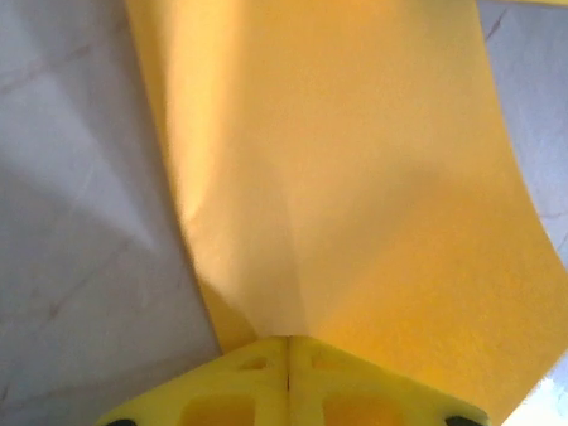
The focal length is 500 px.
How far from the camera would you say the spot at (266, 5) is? Looks like 8.6 cm.
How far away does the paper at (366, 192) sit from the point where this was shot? It's 10.7 cm away.
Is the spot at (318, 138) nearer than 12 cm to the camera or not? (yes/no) Yes.
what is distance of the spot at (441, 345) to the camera 13.1 cm from the camera.
